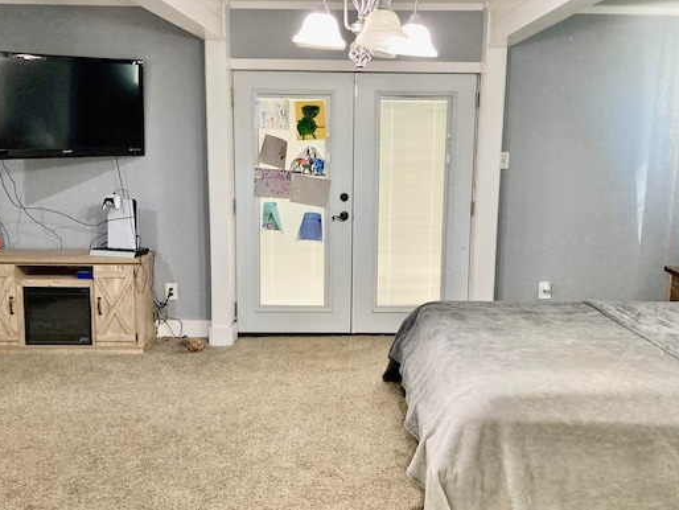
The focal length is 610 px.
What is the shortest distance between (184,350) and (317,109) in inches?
75.8

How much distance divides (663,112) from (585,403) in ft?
9.72

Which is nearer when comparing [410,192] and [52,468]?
[52,468]

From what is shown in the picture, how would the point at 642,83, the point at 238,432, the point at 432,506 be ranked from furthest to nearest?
the point at 642,83, the point at 238,432, the point at 432,506

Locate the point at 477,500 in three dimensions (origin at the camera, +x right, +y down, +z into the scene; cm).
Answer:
(47, 84, 209)

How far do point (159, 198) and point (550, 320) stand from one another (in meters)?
2.86

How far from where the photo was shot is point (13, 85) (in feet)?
12.5

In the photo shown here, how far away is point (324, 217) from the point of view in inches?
174

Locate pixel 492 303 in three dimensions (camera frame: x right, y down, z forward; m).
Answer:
(0.82, 0.26, 3.28)

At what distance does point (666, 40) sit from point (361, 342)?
9.83 feet

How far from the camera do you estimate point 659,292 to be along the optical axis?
4440mm

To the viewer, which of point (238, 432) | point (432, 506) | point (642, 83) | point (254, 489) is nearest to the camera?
point (432, 506)

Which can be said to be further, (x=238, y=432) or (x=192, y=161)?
(x=192, y=161)

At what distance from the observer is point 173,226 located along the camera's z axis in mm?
4478

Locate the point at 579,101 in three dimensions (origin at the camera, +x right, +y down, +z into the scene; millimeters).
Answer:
(1696, -1089, 4262)

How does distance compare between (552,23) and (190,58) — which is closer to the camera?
(552,23)

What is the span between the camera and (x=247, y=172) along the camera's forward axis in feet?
14.3

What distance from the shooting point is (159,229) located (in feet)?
14.7

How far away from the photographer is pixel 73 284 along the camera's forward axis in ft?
13.4

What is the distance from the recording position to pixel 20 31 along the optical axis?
4.21 metres

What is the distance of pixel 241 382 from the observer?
3.72 m

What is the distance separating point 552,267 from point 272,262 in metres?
2.06

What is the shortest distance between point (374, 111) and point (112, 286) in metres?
2.14
